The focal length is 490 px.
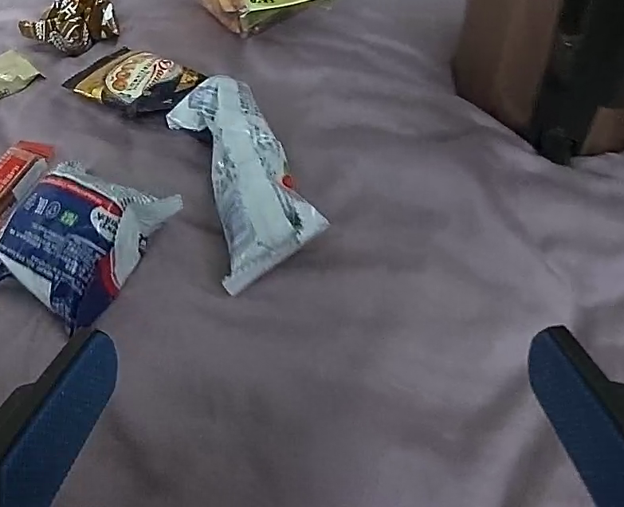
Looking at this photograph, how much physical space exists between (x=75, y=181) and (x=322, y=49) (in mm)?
180

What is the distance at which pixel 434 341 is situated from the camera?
0.179 m

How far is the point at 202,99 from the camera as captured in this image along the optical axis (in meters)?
0.248

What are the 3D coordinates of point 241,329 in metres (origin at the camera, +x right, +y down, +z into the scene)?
(-0.027, 0.029, 0.185)

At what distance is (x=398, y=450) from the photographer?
0.510 ft

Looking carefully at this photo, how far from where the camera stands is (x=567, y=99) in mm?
229

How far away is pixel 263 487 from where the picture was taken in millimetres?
150

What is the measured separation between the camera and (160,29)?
327mm

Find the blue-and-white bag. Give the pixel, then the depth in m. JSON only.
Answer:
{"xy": [72, 245], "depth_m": 0.182}

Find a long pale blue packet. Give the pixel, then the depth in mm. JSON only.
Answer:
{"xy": [249, 180], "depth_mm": 203}

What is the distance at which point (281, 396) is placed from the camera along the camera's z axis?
16.8 centimetres

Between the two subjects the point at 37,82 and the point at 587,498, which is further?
the point at 37,82

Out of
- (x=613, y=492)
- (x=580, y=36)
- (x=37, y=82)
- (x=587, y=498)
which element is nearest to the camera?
(x=613, y=492)

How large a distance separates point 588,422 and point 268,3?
0.290 metres

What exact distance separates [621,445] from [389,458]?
0.099m

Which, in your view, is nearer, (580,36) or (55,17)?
(580,36)

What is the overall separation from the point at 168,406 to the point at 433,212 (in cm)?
13.8

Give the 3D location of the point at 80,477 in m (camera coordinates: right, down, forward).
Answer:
(-0.084, 0.084, 0.153)

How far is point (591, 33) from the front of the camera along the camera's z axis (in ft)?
0.503
